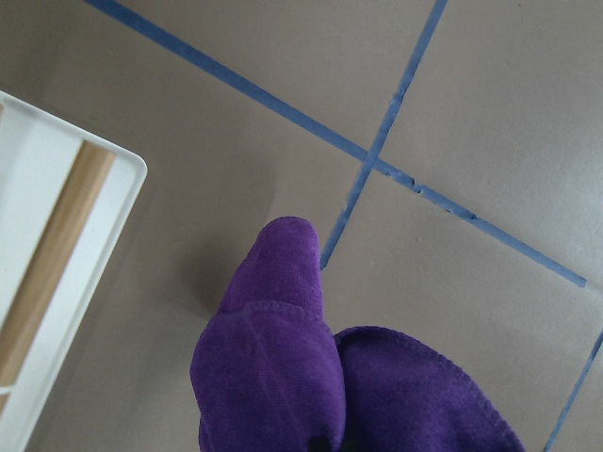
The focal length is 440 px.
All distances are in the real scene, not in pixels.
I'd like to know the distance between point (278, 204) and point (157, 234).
The distance is about 9.7 centimeters.
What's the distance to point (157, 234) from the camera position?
32.6 centimeters, roughly.
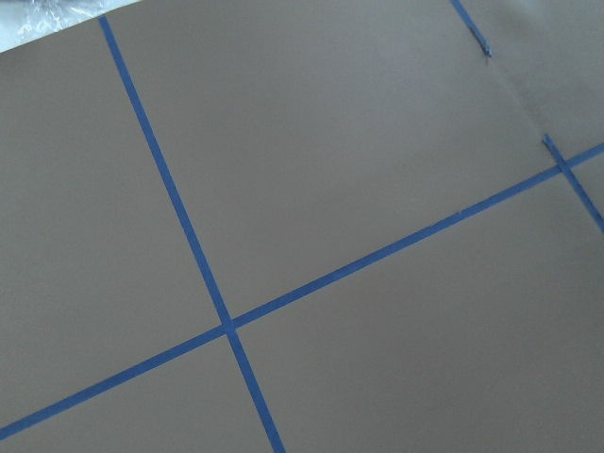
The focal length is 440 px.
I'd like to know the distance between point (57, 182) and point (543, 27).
The distance is about 59.4 centimeters.
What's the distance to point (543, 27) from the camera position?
53.5 centimeters, roughly.
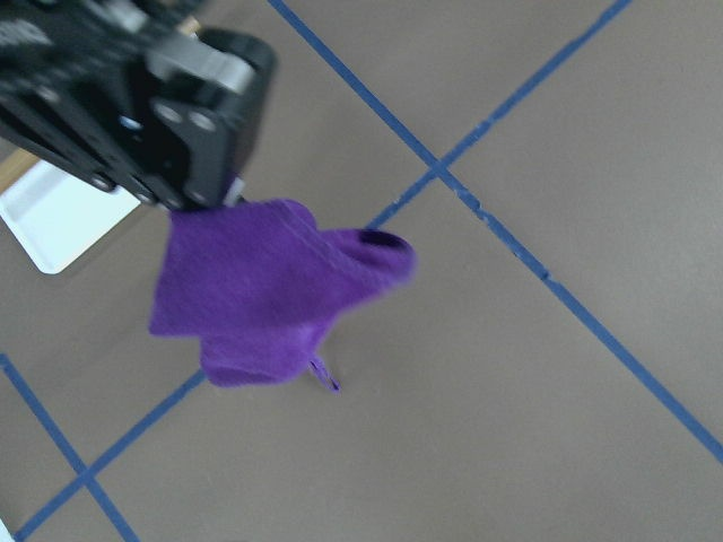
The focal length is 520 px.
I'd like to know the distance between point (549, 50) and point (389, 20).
The distance is about 14.4 centimeters.
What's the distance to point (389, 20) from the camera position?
47.2 centimeters, roughly.
